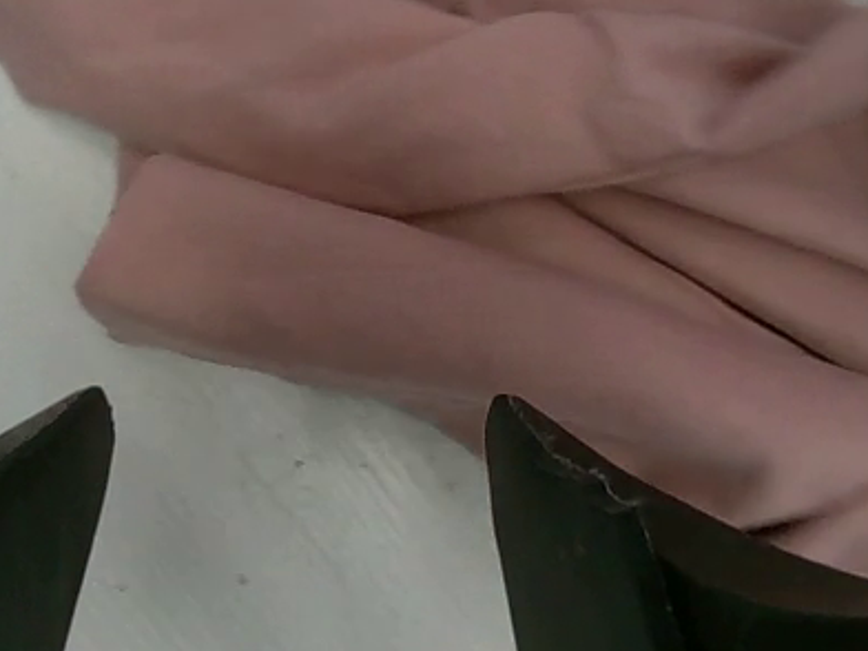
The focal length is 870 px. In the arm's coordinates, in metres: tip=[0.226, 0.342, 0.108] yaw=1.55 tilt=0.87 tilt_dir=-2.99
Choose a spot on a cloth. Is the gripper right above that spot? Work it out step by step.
Cloth: pixel (497, 111)
Where the gripper would land: (345, 385)
Gap right in the picture ≈ 0.033 m
Gap up in the picture ≈ 0.060 m
Picture right, in the arm's axes = (cos(yaw), sin(yaw)) = (cos(1.55), sin(1.55)) = (0.021, 1.000)
Picture up, in the arm's axes = (-sin(yaw), cos(yaw)) = (-1.000, 0.021)
Move = gap right × picture right + gap up × picture up = 0.033 × (0.021, 1.000) + 0.060 × (-1.000, 0.021) = (-0.059, 0.034) m
New position = tip + move = (0.226, 0.342) + (-0.059, 0.034) = (0.167, 0.376) m
Length of the move = √((-0.059)² + 0.034²) = 0.068 m
Lined up (within 0.02 m)? 0.068 ≥ 0.02, so no
